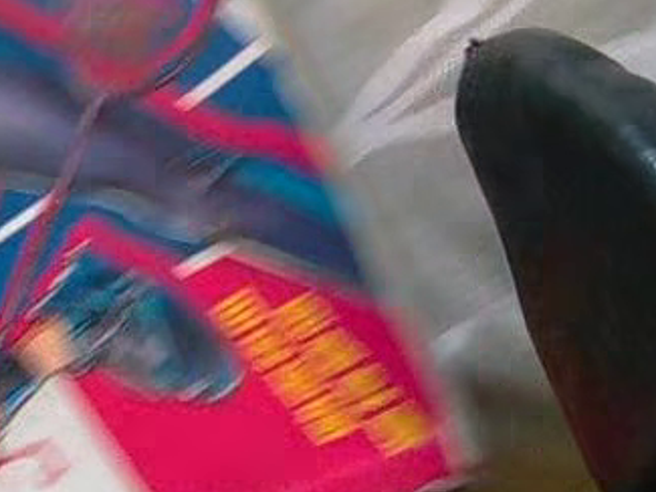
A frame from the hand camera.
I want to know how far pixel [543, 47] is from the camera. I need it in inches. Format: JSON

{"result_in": 3.4}

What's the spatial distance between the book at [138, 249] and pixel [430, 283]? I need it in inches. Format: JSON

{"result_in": 2.0}

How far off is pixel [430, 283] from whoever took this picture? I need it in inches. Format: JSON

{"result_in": 5.3}

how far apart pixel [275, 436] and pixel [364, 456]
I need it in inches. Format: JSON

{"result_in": 0.6}

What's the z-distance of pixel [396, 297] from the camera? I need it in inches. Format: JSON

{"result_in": 4.9}

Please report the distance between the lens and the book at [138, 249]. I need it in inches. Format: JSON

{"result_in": 5.6}

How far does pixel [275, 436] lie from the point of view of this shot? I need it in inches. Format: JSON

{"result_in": 5.2}

